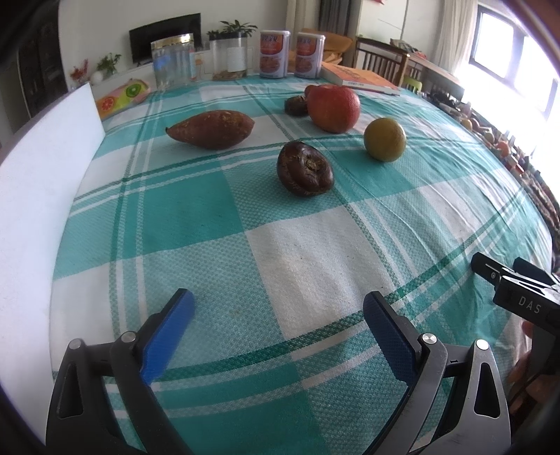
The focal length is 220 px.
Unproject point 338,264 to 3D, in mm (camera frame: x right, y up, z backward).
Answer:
(38, -21, -132)

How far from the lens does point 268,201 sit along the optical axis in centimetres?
16.1

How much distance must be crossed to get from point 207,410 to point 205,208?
13.3 centimetres

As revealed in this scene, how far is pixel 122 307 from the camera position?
103 mm

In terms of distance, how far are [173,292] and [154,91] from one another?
46.4 cm

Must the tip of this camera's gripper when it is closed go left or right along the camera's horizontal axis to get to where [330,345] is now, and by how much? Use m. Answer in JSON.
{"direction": "right", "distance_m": 0.029}

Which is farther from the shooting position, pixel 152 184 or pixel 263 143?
pixel 263 143

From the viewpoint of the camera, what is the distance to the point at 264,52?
1.129 feet

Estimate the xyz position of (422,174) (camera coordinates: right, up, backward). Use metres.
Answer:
(0.172, 0.067, -0.208)

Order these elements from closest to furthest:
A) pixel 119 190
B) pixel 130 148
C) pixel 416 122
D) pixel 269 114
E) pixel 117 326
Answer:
1. pixel 117 326
2. pixel 119 190
3. pixel 130 148
4. pixel 269 114
5. pixel 416 122

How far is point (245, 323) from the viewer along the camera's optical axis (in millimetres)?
108

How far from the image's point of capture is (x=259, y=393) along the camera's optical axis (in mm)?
85

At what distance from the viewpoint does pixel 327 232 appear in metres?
0.147

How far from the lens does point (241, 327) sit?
0.106 m

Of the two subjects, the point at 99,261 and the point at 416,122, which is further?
the point at 416,122

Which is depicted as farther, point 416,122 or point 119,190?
point 416,122

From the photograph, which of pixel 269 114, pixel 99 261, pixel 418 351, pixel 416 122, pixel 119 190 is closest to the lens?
pixel 418 351

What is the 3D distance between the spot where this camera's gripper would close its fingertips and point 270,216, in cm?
5.0

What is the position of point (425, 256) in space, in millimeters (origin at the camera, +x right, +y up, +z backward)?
(115, -19, -138)

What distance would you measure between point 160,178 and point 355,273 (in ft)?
0.585

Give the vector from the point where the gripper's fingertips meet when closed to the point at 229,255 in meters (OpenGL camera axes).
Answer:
(-0.029, 0.020, -0.001)

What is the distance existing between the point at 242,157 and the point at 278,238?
0.316 ft

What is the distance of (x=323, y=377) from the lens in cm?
9.0

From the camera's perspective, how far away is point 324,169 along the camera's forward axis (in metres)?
0.156

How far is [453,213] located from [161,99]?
491 millimetres

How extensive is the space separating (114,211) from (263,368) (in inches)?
6.52

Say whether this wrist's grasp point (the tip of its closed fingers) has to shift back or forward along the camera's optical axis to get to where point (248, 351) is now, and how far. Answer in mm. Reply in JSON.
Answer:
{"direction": "back", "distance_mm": 32}
